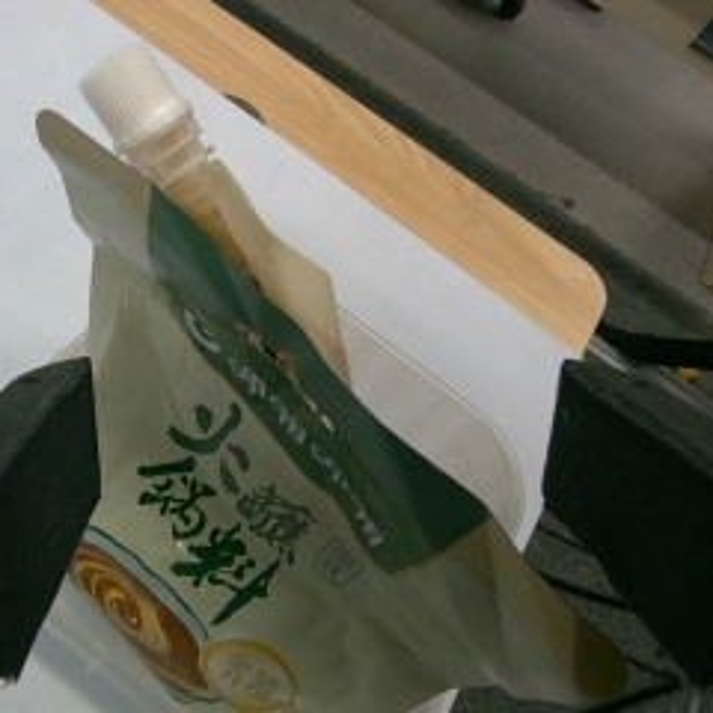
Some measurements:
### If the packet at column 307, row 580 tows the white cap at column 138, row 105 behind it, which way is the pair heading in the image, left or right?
right

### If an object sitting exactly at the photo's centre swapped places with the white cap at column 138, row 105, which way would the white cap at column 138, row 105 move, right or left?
right

